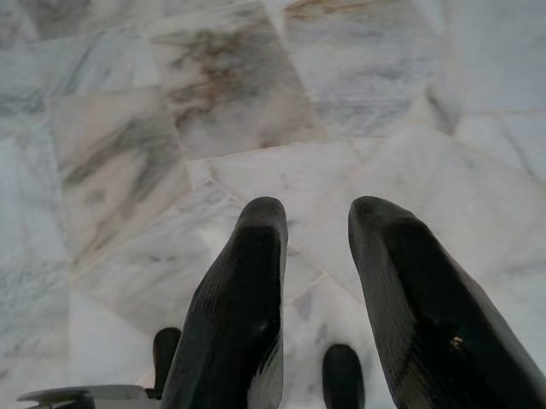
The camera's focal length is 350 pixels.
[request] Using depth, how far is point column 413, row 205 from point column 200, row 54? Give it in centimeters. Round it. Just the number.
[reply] 64
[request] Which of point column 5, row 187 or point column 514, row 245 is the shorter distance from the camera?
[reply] point column 514, row 245
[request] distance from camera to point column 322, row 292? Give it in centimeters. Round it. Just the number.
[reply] 67
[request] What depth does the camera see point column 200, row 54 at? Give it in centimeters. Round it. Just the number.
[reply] 89
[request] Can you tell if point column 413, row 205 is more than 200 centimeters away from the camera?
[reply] No.
